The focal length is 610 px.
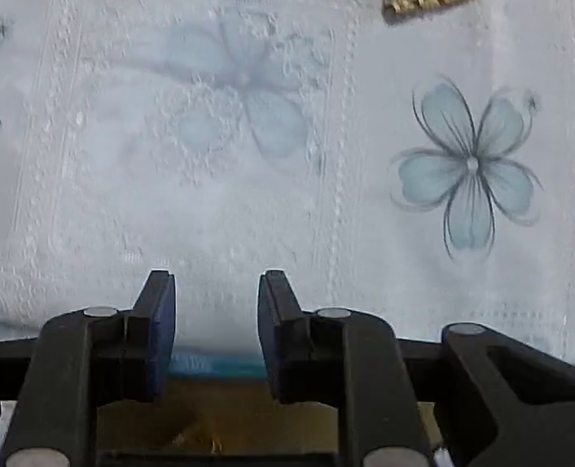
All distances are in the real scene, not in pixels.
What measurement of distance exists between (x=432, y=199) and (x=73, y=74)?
167 millimetres

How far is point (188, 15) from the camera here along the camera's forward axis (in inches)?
9.74

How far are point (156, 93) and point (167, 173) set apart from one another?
35 millimetres

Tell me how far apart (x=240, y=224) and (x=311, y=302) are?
45mm

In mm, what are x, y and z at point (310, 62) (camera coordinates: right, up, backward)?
(11, 74, -258)

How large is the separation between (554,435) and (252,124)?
0.205m

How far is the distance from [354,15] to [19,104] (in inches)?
6.07

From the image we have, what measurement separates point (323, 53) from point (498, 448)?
220 millimetres

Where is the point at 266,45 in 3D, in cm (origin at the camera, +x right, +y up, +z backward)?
(-0.8, 8.1, -25.4)

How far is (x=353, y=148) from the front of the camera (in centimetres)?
26.2

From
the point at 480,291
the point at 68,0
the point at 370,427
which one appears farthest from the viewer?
the point at 480,291

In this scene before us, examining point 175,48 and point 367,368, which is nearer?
point 367,368

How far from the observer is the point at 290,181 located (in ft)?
0.841

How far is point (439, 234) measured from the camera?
268mm

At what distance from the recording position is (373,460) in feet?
0.217

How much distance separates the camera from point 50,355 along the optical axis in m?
0.087

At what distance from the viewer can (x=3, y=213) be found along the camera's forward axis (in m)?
0.232

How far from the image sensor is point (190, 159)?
248 mm

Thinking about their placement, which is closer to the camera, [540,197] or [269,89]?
[269,89]

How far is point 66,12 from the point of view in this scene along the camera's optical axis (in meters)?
0.237

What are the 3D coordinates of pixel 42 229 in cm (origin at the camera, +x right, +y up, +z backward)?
(-10.0, 0.0, -23.5)

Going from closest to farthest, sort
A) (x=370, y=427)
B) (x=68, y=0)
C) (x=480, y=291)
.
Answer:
(x=370, y=427) < (x=68, y=0) < (x=480, y=291)

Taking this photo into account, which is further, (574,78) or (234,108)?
(574,78)
